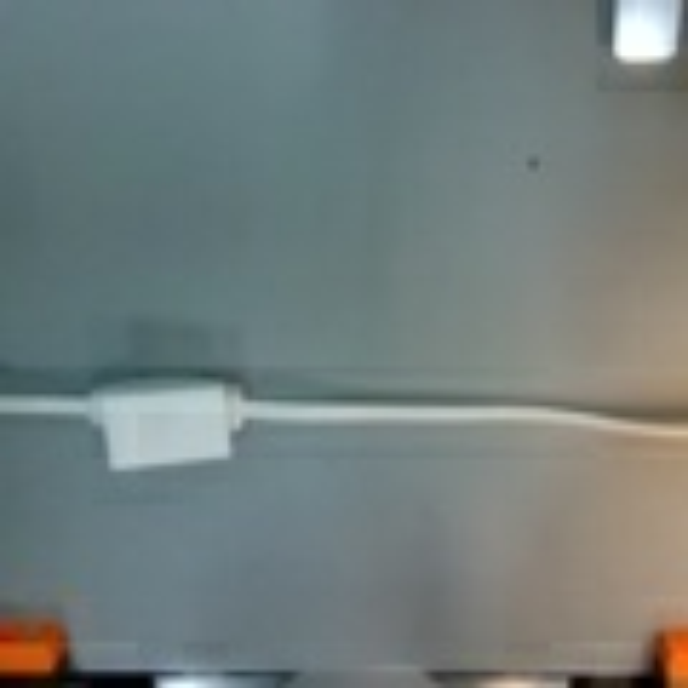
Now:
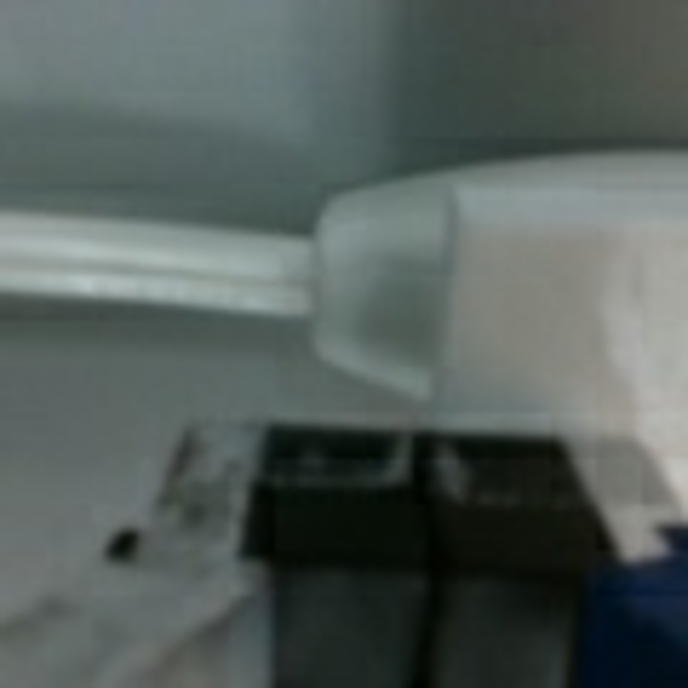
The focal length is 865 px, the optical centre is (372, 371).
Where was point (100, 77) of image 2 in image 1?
[44, 366]
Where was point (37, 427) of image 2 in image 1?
[31, 449]
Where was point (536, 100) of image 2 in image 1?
[141, 365]
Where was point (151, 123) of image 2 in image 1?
[56, 374]
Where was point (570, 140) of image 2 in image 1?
[150, 373]
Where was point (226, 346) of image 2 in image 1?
[78, 425]
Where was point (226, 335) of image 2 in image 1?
[78, 422]
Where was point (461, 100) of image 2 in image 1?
[125, 366]
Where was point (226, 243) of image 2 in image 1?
[70, 400]
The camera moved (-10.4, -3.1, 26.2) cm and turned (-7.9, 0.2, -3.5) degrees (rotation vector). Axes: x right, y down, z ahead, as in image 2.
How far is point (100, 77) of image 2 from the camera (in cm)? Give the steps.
Same point in image 1: (44, 366)
Lens distortion: small
Without the rotation = (44, 366) rotated by (7.9, -0.2, 3.5) degrees = (41, 225)
Disparity in y = 225 - 77 = 148 px
Pixels from centre = 225 - 371 = -146 px
Depth = (focal length * move down - pixels from centre * move ahead) / disparity = (865 * (-3.1) - (-146) * 26.2) / 148 = (-2681.5 - (-3825.2)) / 148 = 1143.7 / 148 = 7.7 cm
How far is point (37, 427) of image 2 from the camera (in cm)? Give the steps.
Same point in image 1: (31, 449)
Lens distortion: small
Without the rotation = (31, 449) rotated by (7.9, -0.2, 3.5) degrees = (27, 309)
Disparity in y = 309 - 427 = -118 px
Pixels from centre = 309 - 371 = -62 px
Depth = (focal length * move down - pixels from centre * move ahead) / disparity = (865 * (-3.1) - (-62) * 26.2) / (-118) = (-2681.5 - (-1624.4)) / (-118) = -1057.1 / (-118) = 9.0 cm
